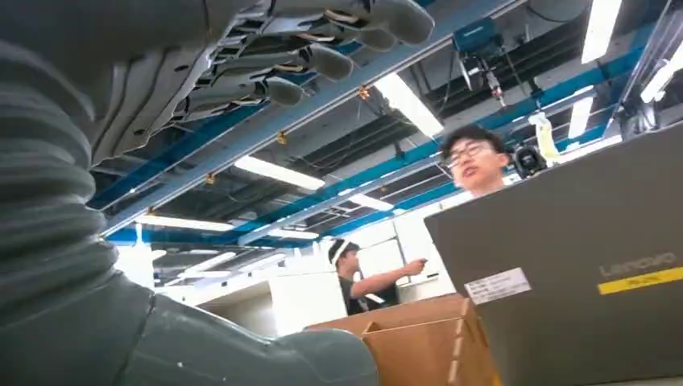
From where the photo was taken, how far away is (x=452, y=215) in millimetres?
398
